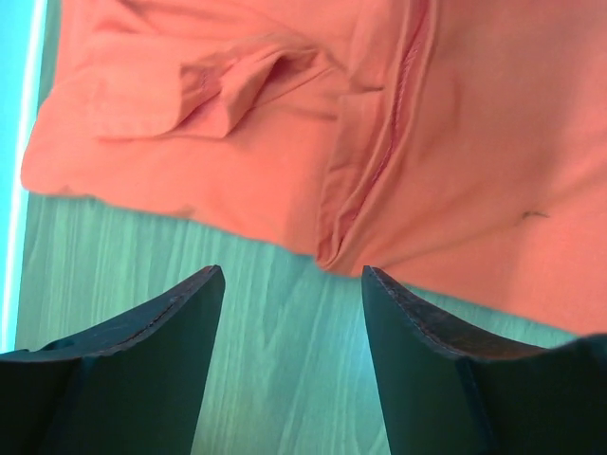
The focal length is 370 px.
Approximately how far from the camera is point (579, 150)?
0.581 feet

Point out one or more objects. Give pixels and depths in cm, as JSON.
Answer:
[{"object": "orange shirt", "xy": [285, 123], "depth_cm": 22.3}]

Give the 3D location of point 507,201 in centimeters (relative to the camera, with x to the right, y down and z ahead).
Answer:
(10.3, -1.6, 18.9)

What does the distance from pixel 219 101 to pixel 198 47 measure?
0.040m

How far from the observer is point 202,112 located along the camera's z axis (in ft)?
0.732

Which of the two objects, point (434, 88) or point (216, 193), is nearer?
point (434, 88)

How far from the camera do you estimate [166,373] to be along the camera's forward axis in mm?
92

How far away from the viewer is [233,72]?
0.639 feet

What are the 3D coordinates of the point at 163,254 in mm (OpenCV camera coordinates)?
(-102, 15, 264)

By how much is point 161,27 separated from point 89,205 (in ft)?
0.463

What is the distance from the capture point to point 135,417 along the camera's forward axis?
76 millimetres

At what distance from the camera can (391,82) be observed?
0.199 meters

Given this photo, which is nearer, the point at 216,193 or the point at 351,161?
the point at 351,161

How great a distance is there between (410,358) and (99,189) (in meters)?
0.249

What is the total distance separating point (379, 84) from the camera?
20.3 cm

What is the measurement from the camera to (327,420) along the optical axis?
0.233m

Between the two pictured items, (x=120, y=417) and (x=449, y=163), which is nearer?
(x=120, y=417)

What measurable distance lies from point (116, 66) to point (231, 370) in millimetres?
219
